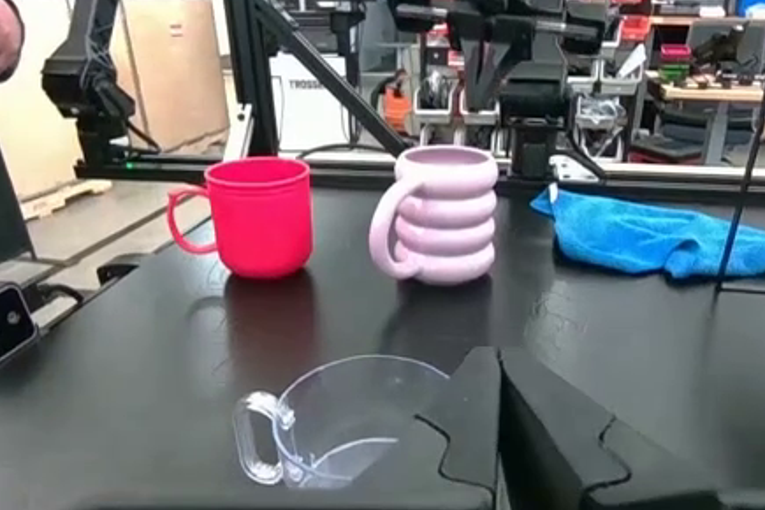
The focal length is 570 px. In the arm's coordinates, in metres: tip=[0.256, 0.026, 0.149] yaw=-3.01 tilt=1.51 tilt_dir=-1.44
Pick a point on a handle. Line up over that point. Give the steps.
Handle: at (403, 268)
Where the gripper would land: below the image
Offset right in the image ~ -0.041 m
Offset up in the image ~ 0.327 m
Image right, in the arm's axes = (cos(yaw), sin(yaw)) = (cos(-3.01), sin(-3.01)) = (-0.991, -0.131)
Image up, in the arm's axes = (-sin(yaw), cos(yaw)) = (0.131, -0.991)
Move = offset right * image right + offset up * image up = -0.041 * (-0.991, -0.131) + 0.327 * (0.131, -0.991) = (0.083, -0.319) m
Target = tip + move = (0.256, 0.026) + (0.083, -0.319) = (0.339, -0.293) m
Distance to move = sqrt(0.083**2 + (-0.319)**2) = 0.330 m
Lined up before moving (within 0.02 m)? 0.330 >= 0.02, so no
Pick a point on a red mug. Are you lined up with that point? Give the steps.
Red mug: at (257, 187)
Where the gripper would land: below the image
Offset right in the image ~ -0.159 m
Offset up in the image ~ 0.347 m
Image right, in the arm's axes = (cos(yaw), sin(yaw)) = (cos(-3.01), sin(-3.01)) = (-0.991, -0.131)
Image up, in the arm's axes = (-sin(yaw), cos(yaw)) = (0.131, -0.991)
Move = offset right * image right + offset up * image up = -0.159 * (-0.991, -0.131) + 0.347 * (0.131, -0.991) = (0.203, -0.323) m
Target = tip + move = (0.256, 0.026) + (0.203, -0.323) = (0.459, -0.297) m
Distance to move = sqrt(0.203**2 + (-0.323)**2) = 0.381 m
Lined up (within 0.02 m)? 0.381 >= 0.02, so no
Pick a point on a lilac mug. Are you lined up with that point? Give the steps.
Lilac mug: at (438, 204)
Where the gripper would land: below the image
Offset right in the image ~ -0.013 m
Offset up in the image ~ 0.344 m
Image right, in the arm's axes = (cos(yaw), sin(yaw)) = (cos(-3.01), sin(-3.01)) = (-0.991, -0.131)
Image up, in the arm's axes = (-sin(yaw), cos(yaw)) = (0.131, -0.991)
Move = offset right * image right + offset up * image up = -0.013 * (-0.991, -0.131) + 0.344 * (0.131, -0.991) = (0.058, -0.339) m
Target = tip + move = (0.256, 0.026) + (0.058, -0.339) = (0.314, -0.313) m
Distance to move = sqrt(0.058**2 + (-0.339)**2) = 0.344 m
Lined up (within 0.02 m)? 0.344 >= 0.02, so no
